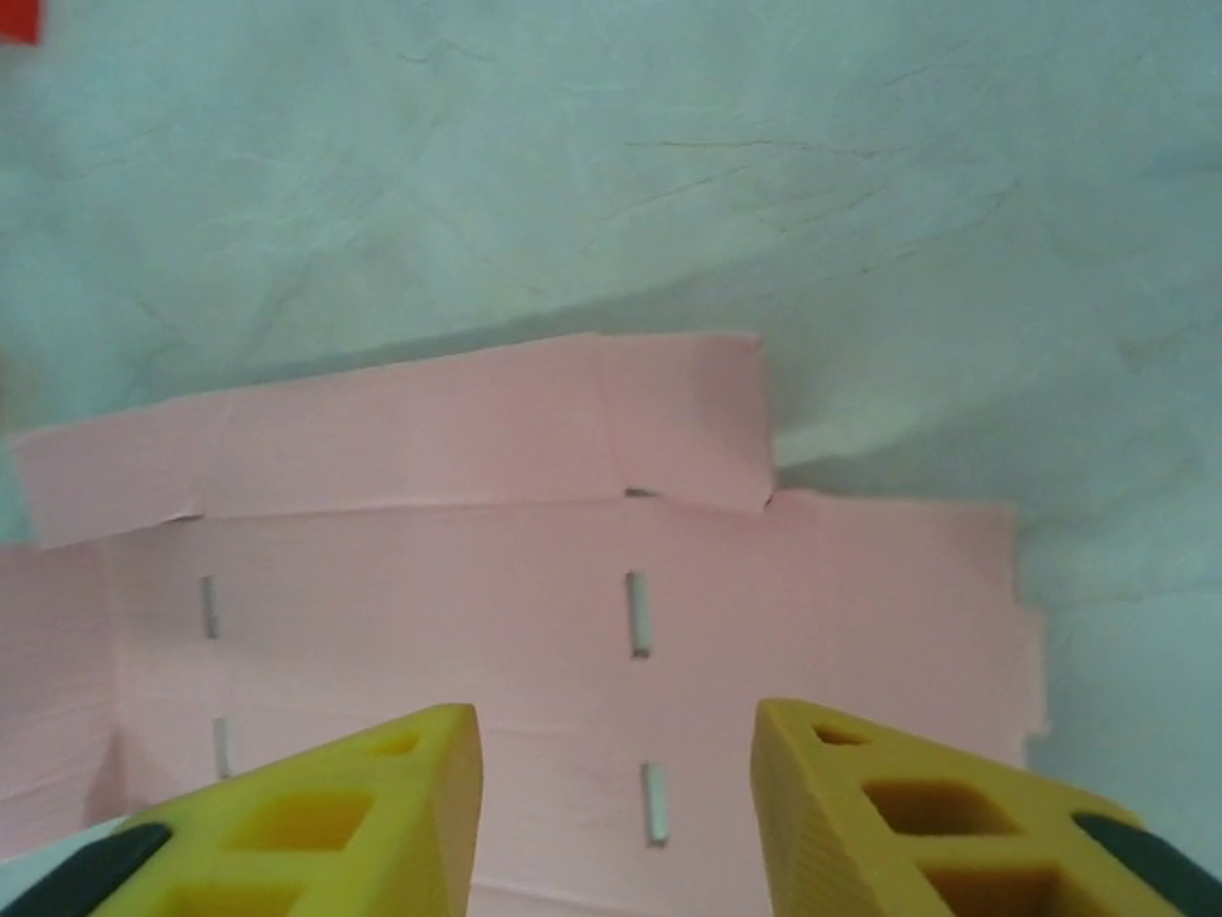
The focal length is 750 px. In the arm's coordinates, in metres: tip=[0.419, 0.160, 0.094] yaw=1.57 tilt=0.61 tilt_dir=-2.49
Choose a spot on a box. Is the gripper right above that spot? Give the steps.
Box: pixel (480, 554)
Spot straight below the gripper: (752, 622)
Gap right in the image ≈ -0.070 m
Gap up in the image ≈ 0.013 m
Image right, in the arm's axes = (cos(yaw), sin(yaw)) = (cos(1.57), sin(1.57)) = (0.001, 1.000)
Image up, in the arm's axes = (-sin(yaw), cos(yaw)) = (-1.000, 0.001)
Move = gap right × image right + gap up × image up = -0.070 × (0.001, 1.000) + 0.013 × (-1.000, 0.001) = (-0.013, -0.070) m
Goal = tip + move = (0.419, 0.160) + (-0.013, -0.070) = (0.406, 0.090) m
Length of the move = √((-0.013)² + (-0.070)²) = 0.071 m
Lined up (within 0.02 m)? 0.071 ≥ 0.02, so no
